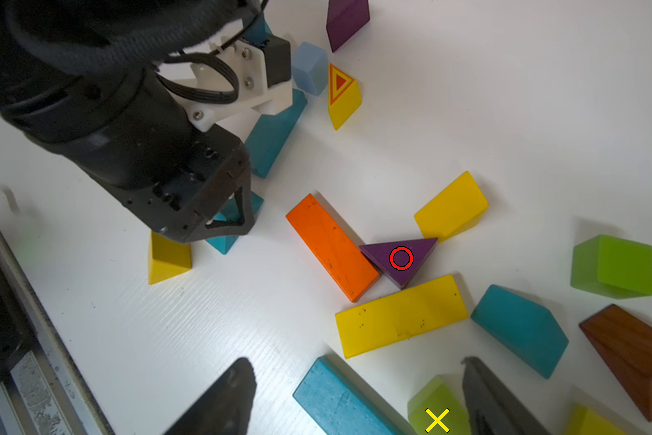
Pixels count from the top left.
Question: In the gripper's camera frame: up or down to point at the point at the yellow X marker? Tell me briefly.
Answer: Down, toward the point at the yellow X marker.

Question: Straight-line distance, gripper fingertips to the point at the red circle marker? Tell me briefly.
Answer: My estimate: 110 millimetres.

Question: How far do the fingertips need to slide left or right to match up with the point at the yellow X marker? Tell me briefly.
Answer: I'd say 49 millimetres to the right.

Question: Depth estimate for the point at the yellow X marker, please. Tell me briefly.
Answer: Depth: 162 millimetres.

